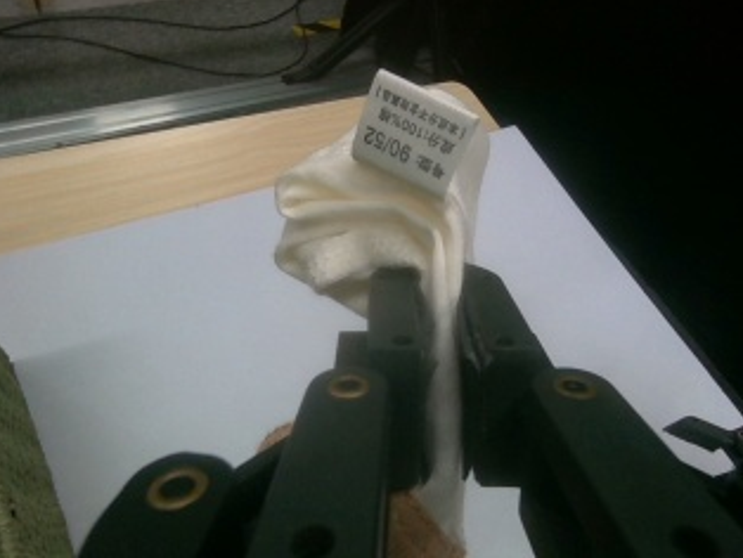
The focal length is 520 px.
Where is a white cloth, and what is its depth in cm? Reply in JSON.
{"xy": [365, 223], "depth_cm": 10.9}
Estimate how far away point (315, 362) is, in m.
0.40
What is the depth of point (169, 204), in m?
0.45
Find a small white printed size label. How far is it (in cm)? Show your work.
Position in the image: (415, 128)
Edges: (393, 170), (430, 94)
Size in the image = sqrt((430 - 393)**2 + (170 - 94)**2) = 85 px
Real size ~ 1.7 cm
Depth = focal length * real size / size in the image = 520 * 1.7 / 85 = 10.4 cm
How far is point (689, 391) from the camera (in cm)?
51.6
